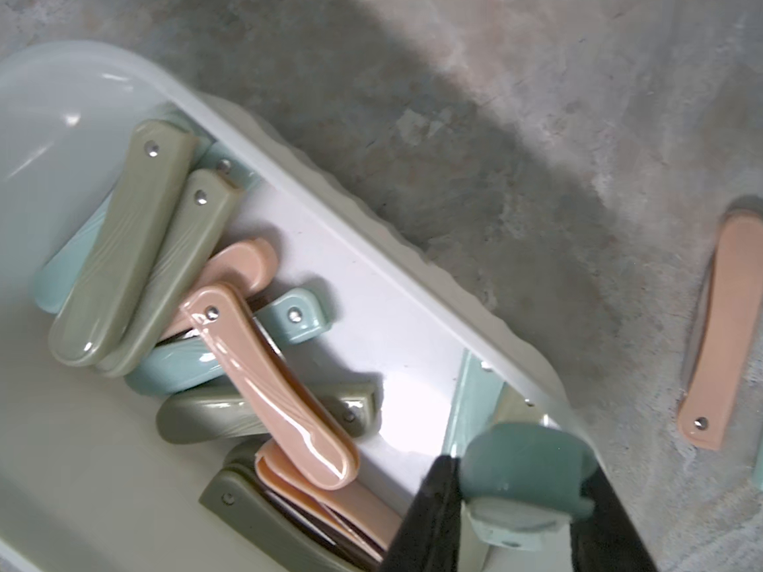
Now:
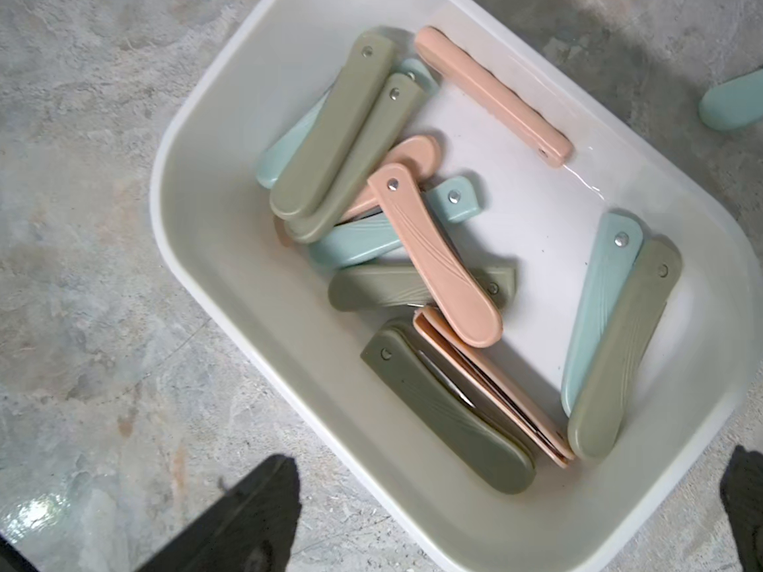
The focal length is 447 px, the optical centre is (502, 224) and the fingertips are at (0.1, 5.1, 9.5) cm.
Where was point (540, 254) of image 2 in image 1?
[403, 369]
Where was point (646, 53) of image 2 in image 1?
[521, 133]
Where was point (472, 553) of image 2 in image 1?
out of view
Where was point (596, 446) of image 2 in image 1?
out of view
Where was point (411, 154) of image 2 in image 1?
[235, 265]
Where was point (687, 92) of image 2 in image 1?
[568, 183]
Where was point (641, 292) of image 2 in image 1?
[509, 421]
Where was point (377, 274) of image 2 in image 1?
[212, 404]
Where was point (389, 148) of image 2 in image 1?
[207, 257]
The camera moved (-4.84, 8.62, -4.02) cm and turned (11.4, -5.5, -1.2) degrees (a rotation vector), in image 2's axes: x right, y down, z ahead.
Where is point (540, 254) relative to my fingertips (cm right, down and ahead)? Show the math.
Match in image 1: (403, 369)
Lens distortion: small
Corrected for the turn = (403, 369) rotated by (-11.4, 5.5, 1.2) degrees = (436, 470)
Disparity in y = 470 - 254 = 216 px
Pixels from centre = 470 - 224 = 246 px
Depth = (focal length * move down - pixels from centre * move ahead) / disparity = (447 * 8.62 - 246 * (-4.02)) / 216 = (3853.14 - (-988.92)) / 216 = 4842.06 / 216 = 22.4 cm
Right of the camera = (x - centre x) * depth / focal length = (540 - 502) * 22.4 / 447 = 1.9 cm
Down from the camera = (y - centre y) * depth / focal length = (254 - 224) * 22.4 / 447 = 1.5 cm
From the fingertips = (right, down, depth) - fingertips = (1.9, 1.5, 22.4) - (0.1, 5.1, 9.5) = (1.8, -3.6, 12.9) cm
If I closed now, would that point be between the fingertips? no
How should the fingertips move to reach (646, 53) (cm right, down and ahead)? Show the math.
Match in image 1: (521, 133)
Lens distortion: small
Corrected for the turn = (521, 133) rotated by (-11.4, 5.5, 1.2) degrees = (565, 224)
Disparity in y = 224 - 53 = 171 px
Pixels from centre = 224 - 224 = 0 px
Depth = (focal length * move down - pixels from centre * move ahead) / disparity = (447 * 8.62 - 0 * (-4.02)) / 171 = (3853.14 - 0) / 171 = 3853.14 / 171 = 22.5 cm
Right of the camera ~ 7.3 cm
Down from the camera ~ -8.0 cm
From the fingertips = (right, down, depth) - fingertips = (7.3, -8.0, 22.5) - (0.1, 5.1, 9.5) = (7.2, -13.1, 13.0) cm
If I closed now, would that point be between the fingertips? no
